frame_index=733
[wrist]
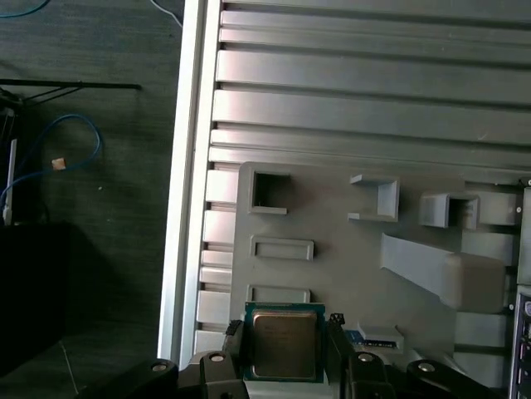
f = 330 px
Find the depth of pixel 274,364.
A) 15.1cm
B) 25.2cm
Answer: A
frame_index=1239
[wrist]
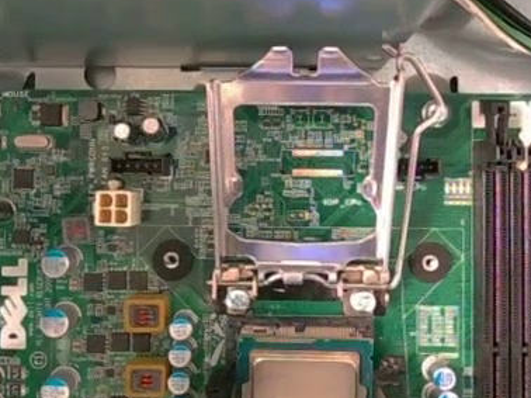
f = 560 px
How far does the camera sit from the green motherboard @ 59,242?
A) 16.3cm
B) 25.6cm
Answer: A
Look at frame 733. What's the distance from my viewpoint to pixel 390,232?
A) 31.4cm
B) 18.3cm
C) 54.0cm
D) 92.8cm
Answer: A
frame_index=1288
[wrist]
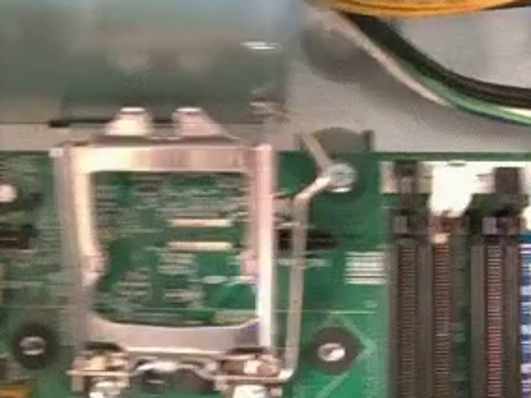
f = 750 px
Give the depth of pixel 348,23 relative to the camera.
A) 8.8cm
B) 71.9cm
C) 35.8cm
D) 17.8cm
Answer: D
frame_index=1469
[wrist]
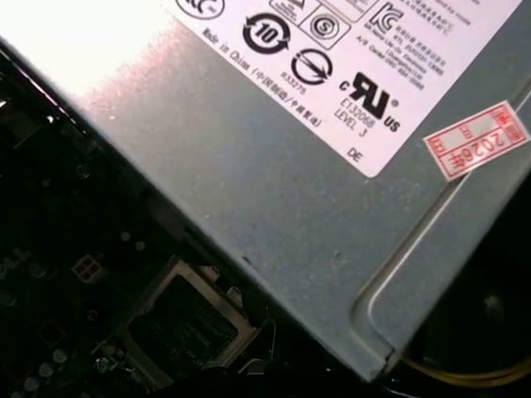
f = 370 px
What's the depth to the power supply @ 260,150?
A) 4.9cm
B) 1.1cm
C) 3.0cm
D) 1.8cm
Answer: A
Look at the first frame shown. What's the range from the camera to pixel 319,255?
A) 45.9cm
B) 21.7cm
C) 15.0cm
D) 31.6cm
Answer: D
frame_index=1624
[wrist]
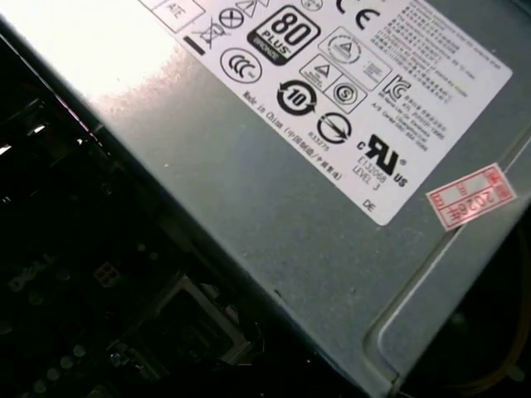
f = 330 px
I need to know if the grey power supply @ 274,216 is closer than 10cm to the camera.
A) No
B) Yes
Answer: B
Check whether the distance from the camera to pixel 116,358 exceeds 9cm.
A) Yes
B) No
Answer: A
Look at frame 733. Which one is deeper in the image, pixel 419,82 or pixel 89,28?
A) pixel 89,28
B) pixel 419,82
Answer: A
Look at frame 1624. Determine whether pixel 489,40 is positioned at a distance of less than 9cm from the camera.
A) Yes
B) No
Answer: A
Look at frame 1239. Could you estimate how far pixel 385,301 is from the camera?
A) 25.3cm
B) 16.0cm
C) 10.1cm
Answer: B
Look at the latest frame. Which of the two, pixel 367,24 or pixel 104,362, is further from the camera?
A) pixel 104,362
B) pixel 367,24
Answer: A
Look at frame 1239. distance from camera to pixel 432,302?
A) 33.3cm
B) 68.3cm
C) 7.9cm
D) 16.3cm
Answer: D
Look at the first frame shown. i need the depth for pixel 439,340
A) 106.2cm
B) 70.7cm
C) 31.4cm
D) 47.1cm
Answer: C
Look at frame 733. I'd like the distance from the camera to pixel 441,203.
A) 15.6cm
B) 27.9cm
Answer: B
